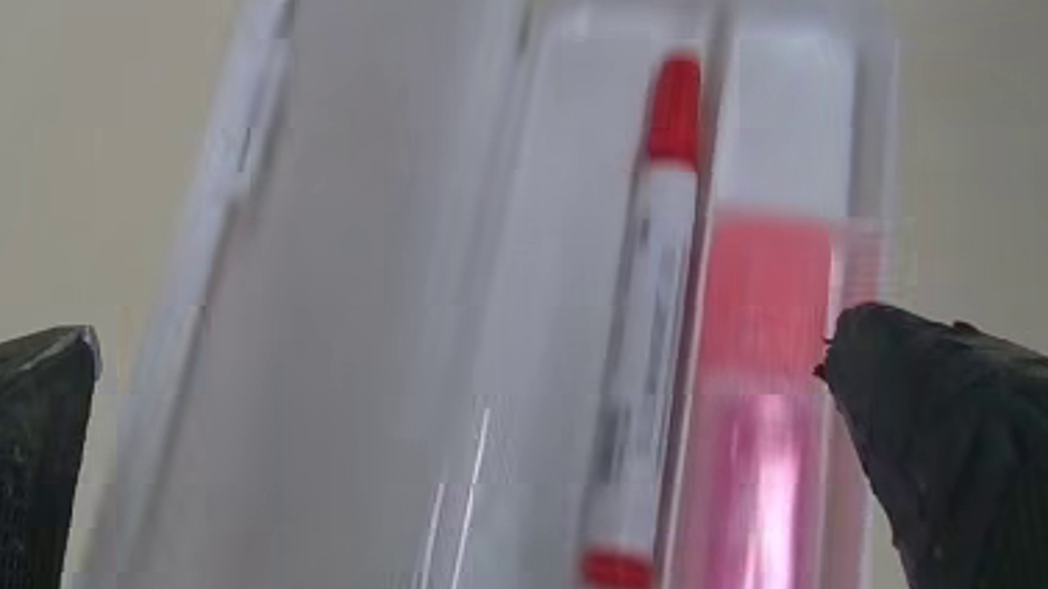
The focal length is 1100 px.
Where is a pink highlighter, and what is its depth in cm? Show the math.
Pixel: (751, 504)
Opposite edges: (685, 483), (818, 492)
Apparent size = sqrt((818 - 685)**2 + (492 - 483)**2) = 133 px
Physical size ~ 2.6 cm
Depth = focal length * physical size / apparent size = 1100 * 2.6 / 133 = 21.5 cm
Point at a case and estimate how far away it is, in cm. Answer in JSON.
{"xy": [423, 568], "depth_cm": 23.5}
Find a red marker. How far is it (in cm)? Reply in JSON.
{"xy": [621, 512], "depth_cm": 22.2}
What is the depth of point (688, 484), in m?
0.223
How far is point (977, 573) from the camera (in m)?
0.079
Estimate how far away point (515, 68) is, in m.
0.273
